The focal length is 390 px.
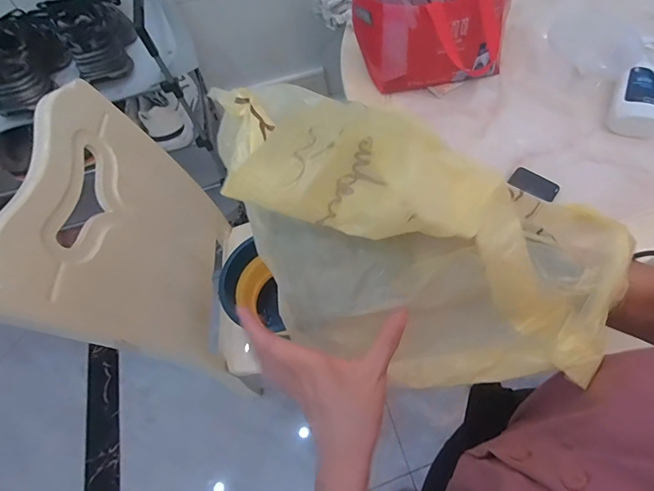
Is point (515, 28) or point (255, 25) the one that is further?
point (255, 25)

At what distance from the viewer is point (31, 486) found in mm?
1395

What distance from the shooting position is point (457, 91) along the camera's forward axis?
2.496ft

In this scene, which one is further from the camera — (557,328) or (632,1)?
(632,1)

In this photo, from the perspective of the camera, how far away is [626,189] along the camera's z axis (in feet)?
2.023

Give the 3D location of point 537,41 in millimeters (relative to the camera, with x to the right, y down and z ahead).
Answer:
(490, -473, 824)

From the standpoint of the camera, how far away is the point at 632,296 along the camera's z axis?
324 mm

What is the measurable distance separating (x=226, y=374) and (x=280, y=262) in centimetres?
57.8

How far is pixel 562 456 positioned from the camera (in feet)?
0.742

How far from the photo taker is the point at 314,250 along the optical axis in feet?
1.077

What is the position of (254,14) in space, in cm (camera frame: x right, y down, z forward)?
(-21.2, -69.5, 114.8)

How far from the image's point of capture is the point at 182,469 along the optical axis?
4.362ft

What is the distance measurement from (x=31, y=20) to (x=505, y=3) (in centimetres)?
96.8

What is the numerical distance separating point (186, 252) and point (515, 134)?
28.38 inches

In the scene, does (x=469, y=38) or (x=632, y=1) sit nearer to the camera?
(x=469, y=38)

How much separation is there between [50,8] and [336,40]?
2.322 feet

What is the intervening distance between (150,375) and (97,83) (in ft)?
3.066

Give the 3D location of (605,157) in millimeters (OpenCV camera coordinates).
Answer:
(503, -158, 645)

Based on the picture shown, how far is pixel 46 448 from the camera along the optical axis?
4.734ft

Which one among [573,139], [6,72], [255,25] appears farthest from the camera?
[255,25]

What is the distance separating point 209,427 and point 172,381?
0.192 m

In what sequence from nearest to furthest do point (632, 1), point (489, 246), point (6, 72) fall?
point (489, 246), point (6, 72), point (632, 1)

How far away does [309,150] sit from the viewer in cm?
27.6
